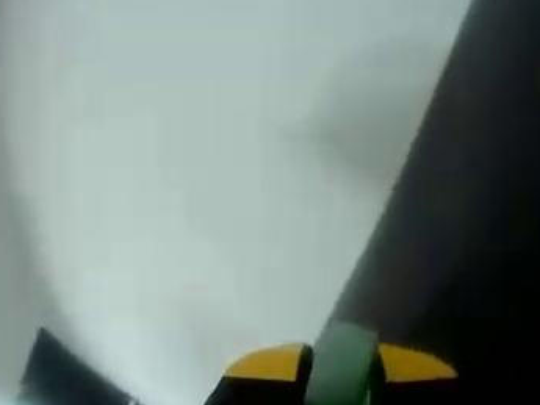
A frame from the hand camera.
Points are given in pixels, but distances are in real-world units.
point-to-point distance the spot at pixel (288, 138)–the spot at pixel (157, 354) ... 138 cm
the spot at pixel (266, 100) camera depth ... 68 cm
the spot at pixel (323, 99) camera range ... 63 cm
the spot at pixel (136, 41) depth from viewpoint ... 73 cm
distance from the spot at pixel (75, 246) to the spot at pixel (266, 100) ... 122 cm
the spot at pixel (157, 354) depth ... 152 cm
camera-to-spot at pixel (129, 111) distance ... 85 cm
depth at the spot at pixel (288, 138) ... 71 cm
